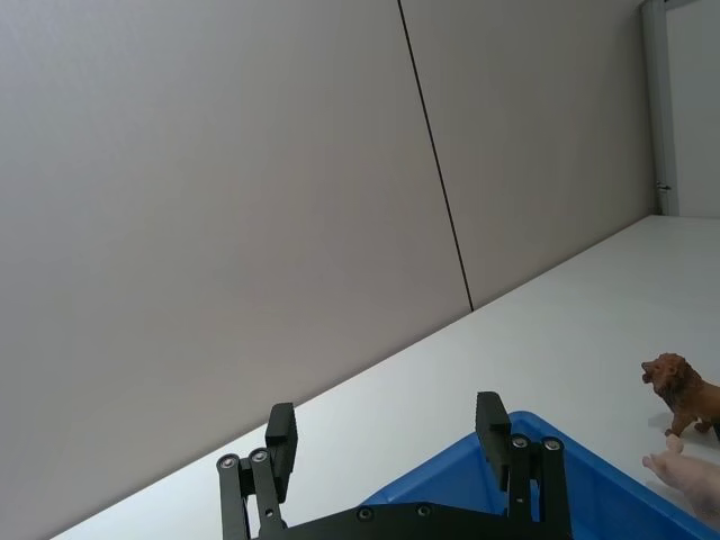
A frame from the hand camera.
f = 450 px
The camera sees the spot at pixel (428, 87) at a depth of 57 cm.
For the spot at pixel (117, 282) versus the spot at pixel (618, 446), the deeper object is the spot at pixel (117, 282).
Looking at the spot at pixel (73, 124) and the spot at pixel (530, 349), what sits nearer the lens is the spot at pixel (73, 124).
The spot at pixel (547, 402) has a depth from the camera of 44 cm.
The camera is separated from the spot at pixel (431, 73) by 57 cm.
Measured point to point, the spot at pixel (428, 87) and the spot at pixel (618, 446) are 45 cm apart.
